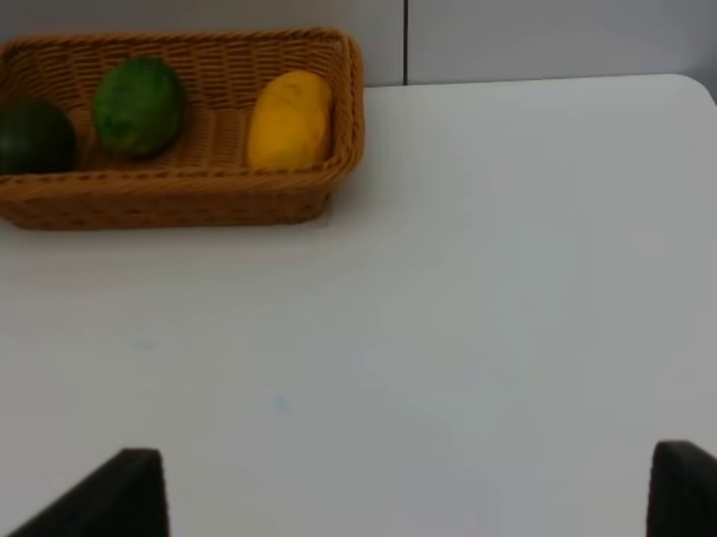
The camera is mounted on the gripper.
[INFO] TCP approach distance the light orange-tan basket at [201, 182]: 365 mm
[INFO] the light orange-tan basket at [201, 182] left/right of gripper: Left
